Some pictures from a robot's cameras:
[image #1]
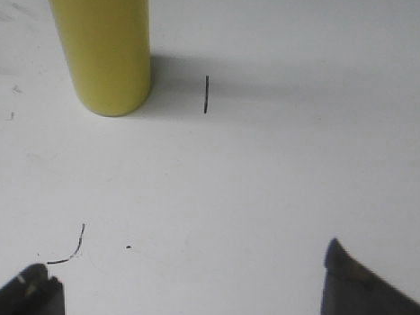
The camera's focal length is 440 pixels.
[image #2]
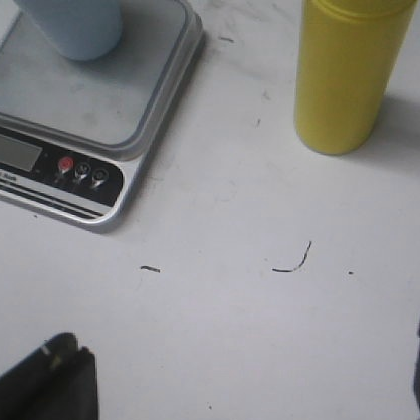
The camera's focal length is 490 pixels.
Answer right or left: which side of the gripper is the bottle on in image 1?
left
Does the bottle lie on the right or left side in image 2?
right
